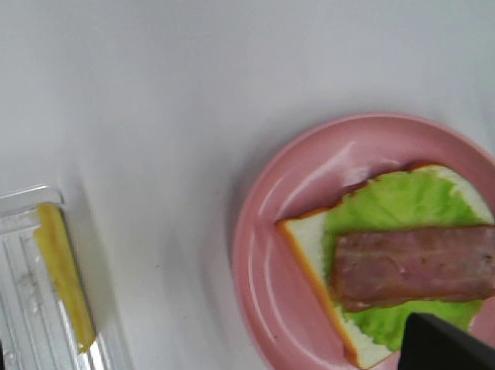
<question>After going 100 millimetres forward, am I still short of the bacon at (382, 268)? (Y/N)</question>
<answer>Y</answer>
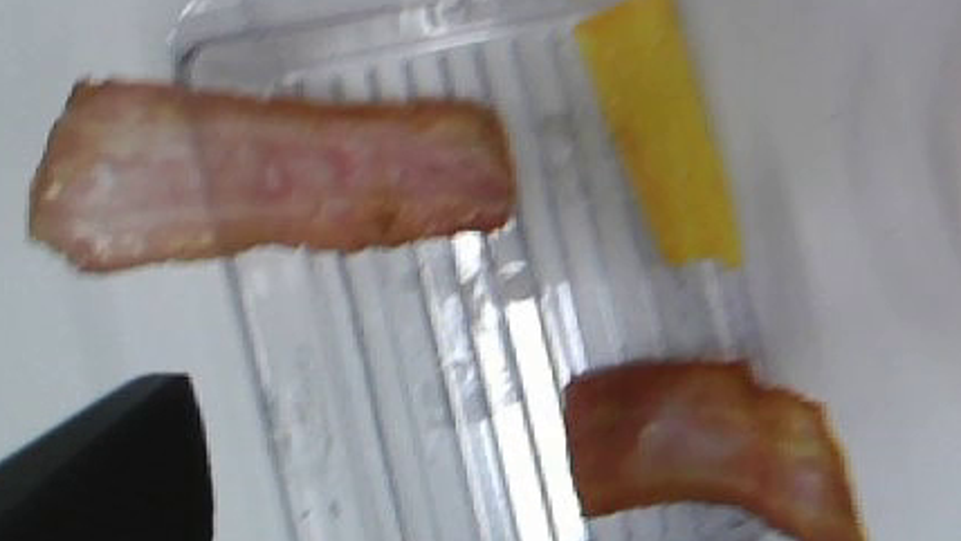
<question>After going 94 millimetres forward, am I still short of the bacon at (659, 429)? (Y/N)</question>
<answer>Y</answer>
